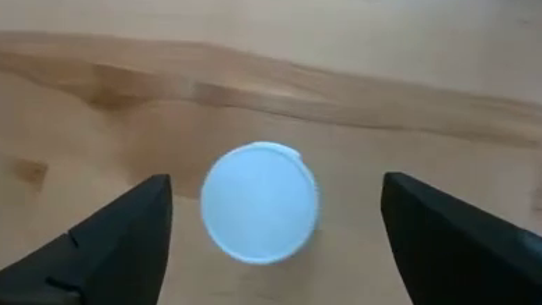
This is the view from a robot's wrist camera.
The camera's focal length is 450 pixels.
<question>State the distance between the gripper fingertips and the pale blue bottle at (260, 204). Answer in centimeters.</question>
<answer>1.0cm</answer>
